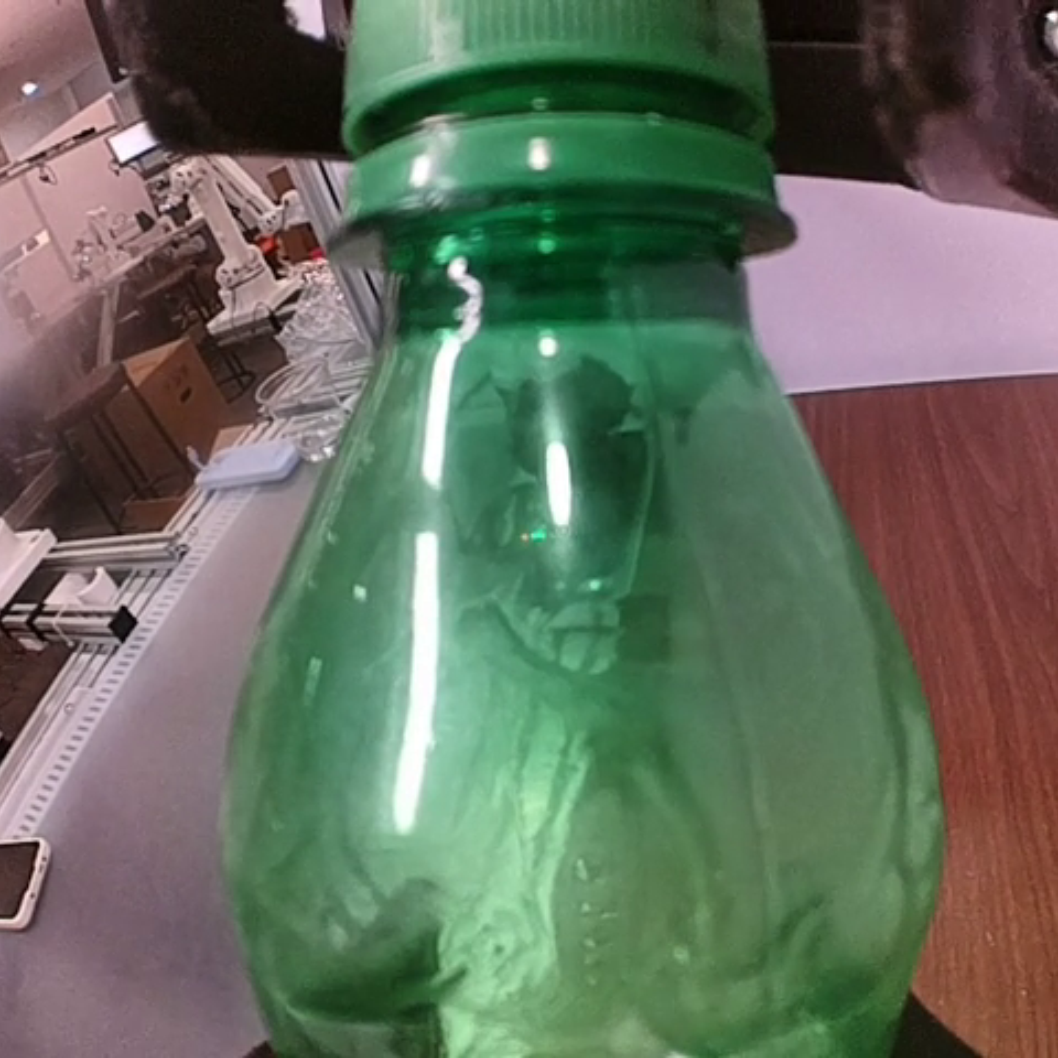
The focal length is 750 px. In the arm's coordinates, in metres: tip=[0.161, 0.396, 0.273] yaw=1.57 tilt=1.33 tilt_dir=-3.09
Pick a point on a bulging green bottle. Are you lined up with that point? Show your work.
Bulging green bottle: pixel (583, 792)
Where the gripper would land if it went straight down: (609, 925)
Gap right in the image ≈ 0.011 m (measured parallel to the ground, though from here the point appears left of the landing spot)
Gap up in the image ≈ -0.013 m (measured parallel to the ground, though from here the point appears above the landing spot)
Image right, in the arm's axes = (cos(yaw), sin(yaw)) = (cos(1.57), sin(1.57)) = (0.001, 1.000)
Image up, in the arm's axes = (-sin(yaw), cos(yaw)) = (-1.000, 0.001)
Move = gap right × image right + gap up × image up = 0.011 × (0.001, 1.000) + (-0.013) × (-1.000, 0.001) = (0.013, 0.011) m
Target = tip + move = (0.161, 0.396) + (0.013, 0.011) = (0.174, 0.407) m
Length of the move = √(0.013² + 0.011²) = 0.017 m
Lined up (within 0.02 m)? 0.017 < 0.02, so yes
